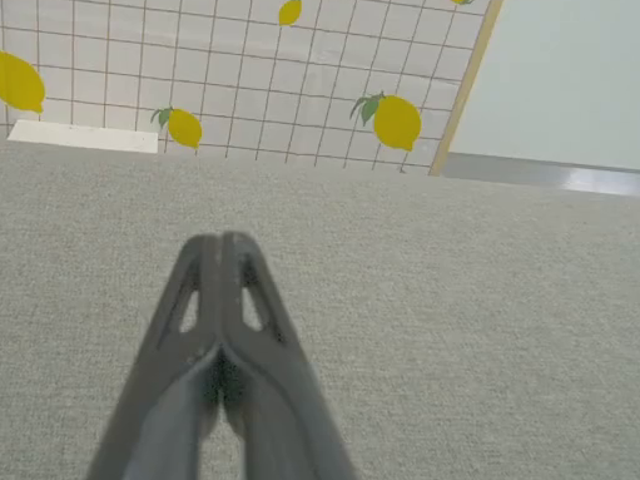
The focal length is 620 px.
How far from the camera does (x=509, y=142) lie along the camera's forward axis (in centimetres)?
131.4

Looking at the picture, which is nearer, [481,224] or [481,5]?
[481,224]

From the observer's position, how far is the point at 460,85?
99.9 cm

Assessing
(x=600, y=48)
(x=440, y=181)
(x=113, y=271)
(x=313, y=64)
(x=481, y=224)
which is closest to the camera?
(x=113, y=271)

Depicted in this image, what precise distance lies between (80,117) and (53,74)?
0.077 metres

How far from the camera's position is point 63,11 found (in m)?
0.795

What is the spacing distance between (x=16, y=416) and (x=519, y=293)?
0.883 ft

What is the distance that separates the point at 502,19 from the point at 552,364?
0.976 m

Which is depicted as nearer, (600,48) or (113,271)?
(113,271)

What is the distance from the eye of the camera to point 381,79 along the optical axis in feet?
3.165

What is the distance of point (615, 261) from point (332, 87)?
1.989 ft

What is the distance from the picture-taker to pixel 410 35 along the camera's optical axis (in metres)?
0.935

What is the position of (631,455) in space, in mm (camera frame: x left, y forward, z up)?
(-127, 284, -89)

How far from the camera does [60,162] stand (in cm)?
38.7

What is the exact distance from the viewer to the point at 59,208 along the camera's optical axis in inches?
13.23

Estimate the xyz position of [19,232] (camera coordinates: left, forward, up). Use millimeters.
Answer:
(163, 309, 4)

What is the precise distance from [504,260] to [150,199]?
0.217m

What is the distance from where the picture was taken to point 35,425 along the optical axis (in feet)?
0.715

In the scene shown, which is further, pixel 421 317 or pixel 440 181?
pixel 440 181

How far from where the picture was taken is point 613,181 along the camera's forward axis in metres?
1.417

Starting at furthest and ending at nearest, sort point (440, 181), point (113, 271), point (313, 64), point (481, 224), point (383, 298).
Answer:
point (313, 64) > point (440, 181) > point (481, 224) > point (383, 298) > point (113, 271)

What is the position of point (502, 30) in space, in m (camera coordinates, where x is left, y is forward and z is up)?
(-0.324, 1.166, 0.382)

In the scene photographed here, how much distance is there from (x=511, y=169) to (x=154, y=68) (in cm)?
79.2
